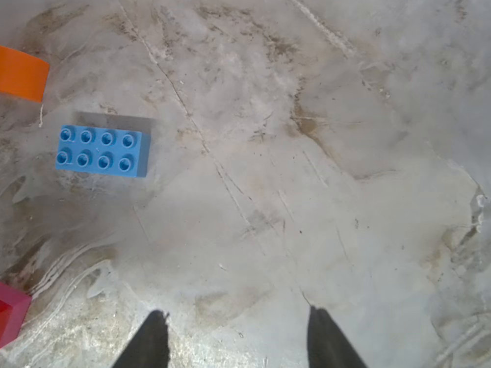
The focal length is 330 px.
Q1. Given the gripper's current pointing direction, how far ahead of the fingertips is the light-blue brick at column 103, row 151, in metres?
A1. Roughly 0.152 m ahead of the tips.

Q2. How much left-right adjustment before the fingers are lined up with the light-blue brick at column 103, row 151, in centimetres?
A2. 10.3 cm left or so.

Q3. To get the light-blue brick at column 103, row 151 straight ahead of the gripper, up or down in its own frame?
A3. You'd move down.

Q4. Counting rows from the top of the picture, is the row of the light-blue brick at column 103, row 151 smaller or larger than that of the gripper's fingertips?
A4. The row number is smaller for the light-blue brick at column 103, row 151.

